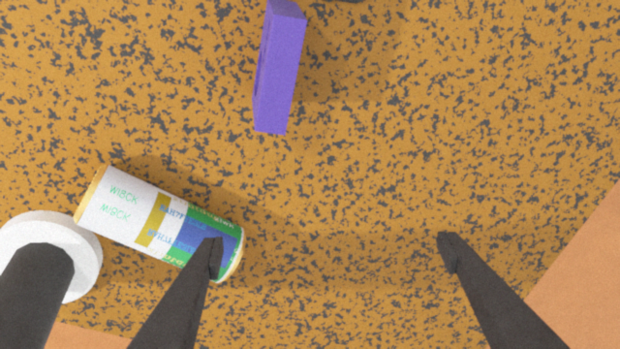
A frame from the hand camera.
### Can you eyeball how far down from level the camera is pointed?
around 62 deg

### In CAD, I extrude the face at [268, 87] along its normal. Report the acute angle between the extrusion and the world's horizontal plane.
around 90 deg

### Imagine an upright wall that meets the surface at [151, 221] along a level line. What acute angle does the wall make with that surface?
around 59 deg

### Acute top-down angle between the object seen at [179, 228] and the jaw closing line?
around 34 deg

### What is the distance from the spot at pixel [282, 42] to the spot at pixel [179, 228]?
around 7 inches

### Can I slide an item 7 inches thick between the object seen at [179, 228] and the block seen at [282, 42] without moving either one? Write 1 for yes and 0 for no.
0

